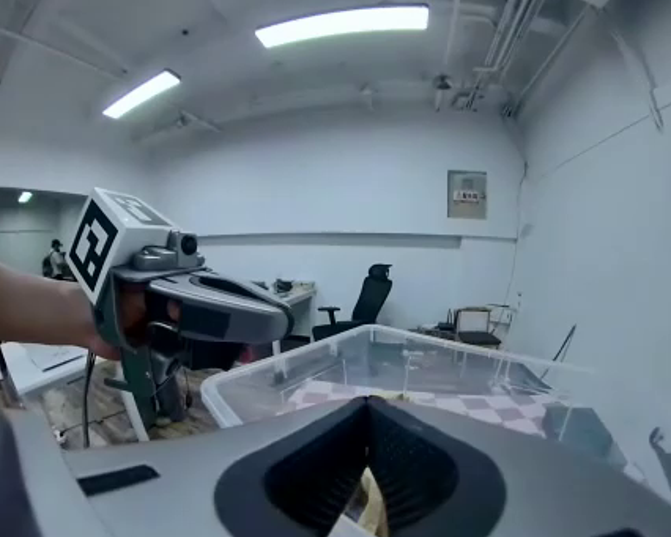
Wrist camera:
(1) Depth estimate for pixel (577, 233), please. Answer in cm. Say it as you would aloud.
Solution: One hundred thirty centimetres
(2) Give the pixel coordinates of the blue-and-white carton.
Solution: Not in frame
